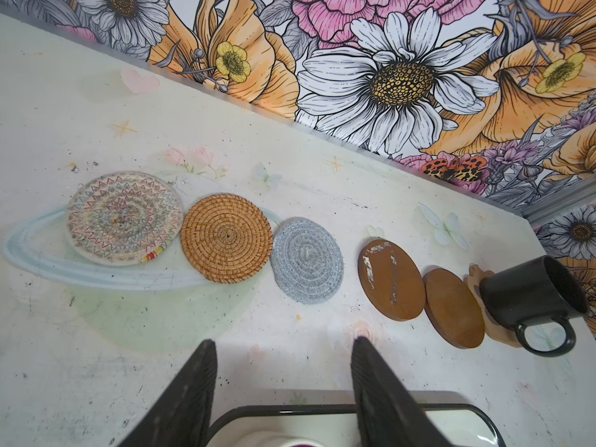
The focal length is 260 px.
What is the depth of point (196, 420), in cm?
7.6
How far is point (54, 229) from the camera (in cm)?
25.1
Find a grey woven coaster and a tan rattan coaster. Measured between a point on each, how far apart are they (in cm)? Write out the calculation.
Grey woven coaster: at (307, 256), depth ~ 34.3 cm
Tan rattan coaster: at (226, 231), depth ~ 31.5 cm
Difference in the image plane ~ 10.4 cm
Depth difference = 34.3 - 31.5 = 2.8 cm
Total distance = sqrt(difference in the image plane**2 + depth difference**2) = sqrt(10.4**2 + 2.8**2) = 10.8 cm
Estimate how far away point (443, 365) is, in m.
0.349
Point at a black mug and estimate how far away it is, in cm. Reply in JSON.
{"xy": [534, 293], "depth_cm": 37.7}
